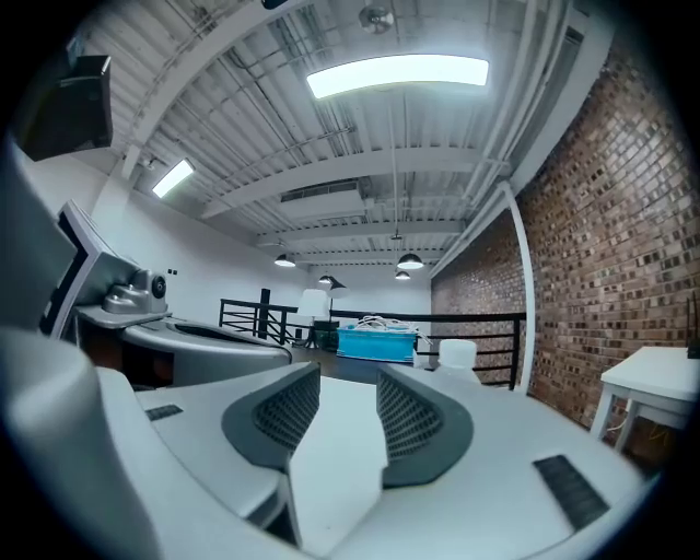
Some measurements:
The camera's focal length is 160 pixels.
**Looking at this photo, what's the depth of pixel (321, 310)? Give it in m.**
0.957 meters

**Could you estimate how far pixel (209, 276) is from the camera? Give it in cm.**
303.0 centimeters

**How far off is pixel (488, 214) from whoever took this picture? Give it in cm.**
197.9 centimeters

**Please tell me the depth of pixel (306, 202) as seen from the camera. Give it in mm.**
2415 millimeters

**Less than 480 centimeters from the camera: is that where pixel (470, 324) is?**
Yes

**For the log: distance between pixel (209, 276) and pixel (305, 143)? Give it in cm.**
333.4 centimeters

